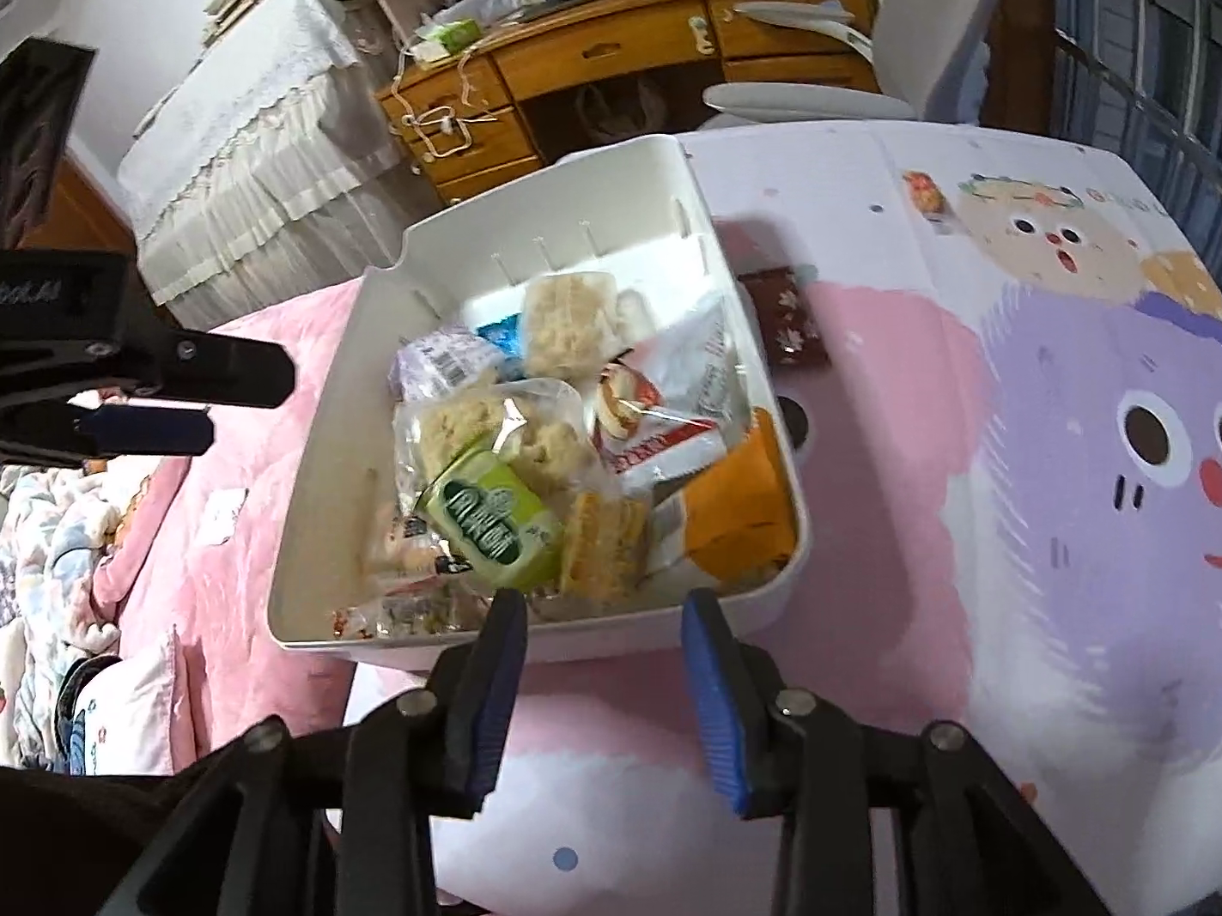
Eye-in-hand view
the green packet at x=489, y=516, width 40 mm
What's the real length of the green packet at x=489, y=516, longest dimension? 66 mm
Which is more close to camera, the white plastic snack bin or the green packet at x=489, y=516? the green packet
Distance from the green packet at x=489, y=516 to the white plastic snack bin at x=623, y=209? 266 mm
